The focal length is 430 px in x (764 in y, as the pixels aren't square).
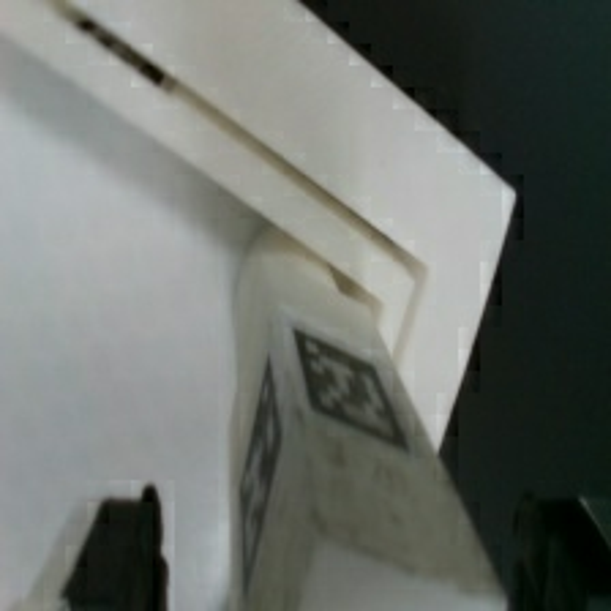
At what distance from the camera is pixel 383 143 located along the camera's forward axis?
0.11m

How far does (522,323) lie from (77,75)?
150 millimetres

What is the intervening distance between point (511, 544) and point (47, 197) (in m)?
0.19

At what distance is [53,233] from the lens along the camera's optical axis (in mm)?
122

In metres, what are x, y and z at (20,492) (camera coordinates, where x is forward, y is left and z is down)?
(0.136, 0.091, 0.034)

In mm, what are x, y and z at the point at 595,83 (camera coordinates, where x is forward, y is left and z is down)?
(147, -97, -42)

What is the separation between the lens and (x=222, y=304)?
13.5 centimetres

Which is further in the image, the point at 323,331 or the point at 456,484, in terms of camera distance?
the point at 456,484

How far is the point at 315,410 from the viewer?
0.07 meters

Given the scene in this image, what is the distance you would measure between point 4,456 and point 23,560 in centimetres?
2.2

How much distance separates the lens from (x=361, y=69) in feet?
0.34

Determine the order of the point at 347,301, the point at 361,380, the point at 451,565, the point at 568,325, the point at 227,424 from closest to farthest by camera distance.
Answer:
the point at 451,565, the point at 361,380, the point at 347,301, the point at 227,424, the point at 568,325

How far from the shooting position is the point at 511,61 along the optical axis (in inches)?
5.50

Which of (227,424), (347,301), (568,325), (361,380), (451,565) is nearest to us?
(451,565)

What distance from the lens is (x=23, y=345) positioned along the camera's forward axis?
12.7 cm

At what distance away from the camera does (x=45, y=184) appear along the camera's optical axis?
4.68 inches

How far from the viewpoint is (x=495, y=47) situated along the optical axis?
13.8cm

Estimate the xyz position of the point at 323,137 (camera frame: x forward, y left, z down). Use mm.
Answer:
(105, -3, -22)

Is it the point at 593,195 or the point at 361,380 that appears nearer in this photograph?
the point at 361,380

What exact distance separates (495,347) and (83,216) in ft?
0.46

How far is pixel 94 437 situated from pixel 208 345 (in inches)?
1.56

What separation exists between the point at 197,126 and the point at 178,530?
85 mm

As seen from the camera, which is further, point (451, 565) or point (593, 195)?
point (593, 195)
